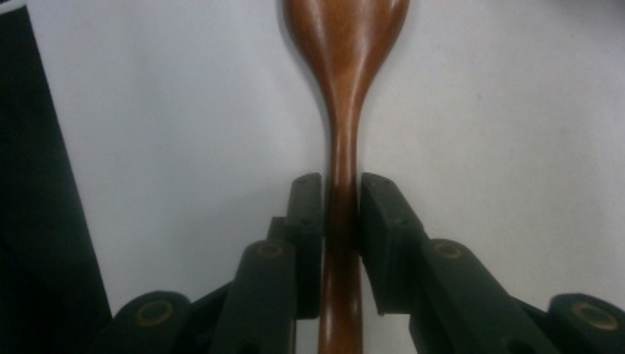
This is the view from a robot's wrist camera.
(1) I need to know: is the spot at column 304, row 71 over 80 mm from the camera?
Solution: yes
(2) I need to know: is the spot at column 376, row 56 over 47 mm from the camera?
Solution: yes
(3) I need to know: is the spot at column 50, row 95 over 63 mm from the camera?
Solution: yes
